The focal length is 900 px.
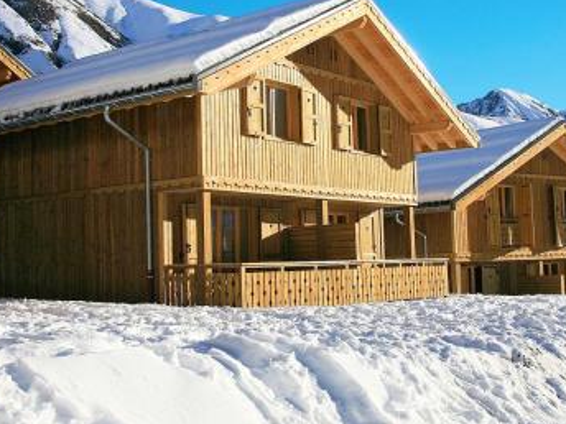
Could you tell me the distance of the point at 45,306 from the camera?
14.8m

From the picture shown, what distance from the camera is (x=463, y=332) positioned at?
11.0m

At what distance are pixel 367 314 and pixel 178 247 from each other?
5549 mm

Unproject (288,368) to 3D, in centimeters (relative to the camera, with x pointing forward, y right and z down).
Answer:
(757, 5, 131)

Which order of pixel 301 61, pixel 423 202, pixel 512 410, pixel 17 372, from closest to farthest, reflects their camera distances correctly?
1. pixel 17 372
2. pixel 512 410
3. pixel 301 61
4. pixel 423 202

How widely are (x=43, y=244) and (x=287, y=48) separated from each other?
21.9ft

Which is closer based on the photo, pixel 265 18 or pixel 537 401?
pixel 537 401

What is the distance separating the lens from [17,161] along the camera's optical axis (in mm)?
19997

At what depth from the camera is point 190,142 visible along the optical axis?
1658 centimetres

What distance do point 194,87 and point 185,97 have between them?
143 centimetres

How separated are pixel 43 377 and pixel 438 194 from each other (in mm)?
20274

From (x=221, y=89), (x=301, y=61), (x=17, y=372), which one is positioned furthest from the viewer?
(x=301, y=61)

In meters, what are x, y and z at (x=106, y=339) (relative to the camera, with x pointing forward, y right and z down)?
(8.27, -1.61, 1.16)

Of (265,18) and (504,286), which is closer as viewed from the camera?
(265,18)

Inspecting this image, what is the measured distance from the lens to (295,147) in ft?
62.0

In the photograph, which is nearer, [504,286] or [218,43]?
[218,43]

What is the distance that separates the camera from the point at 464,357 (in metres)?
9.34

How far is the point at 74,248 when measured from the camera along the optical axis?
731 inches

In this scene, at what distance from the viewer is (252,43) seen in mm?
16512

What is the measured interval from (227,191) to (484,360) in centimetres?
840

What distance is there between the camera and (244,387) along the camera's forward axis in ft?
23.4

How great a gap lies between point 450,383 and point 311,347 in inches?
58.5

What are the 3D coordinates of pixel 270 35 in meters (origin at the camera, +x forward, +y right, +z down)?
(16.94, -0.23, -3.34)
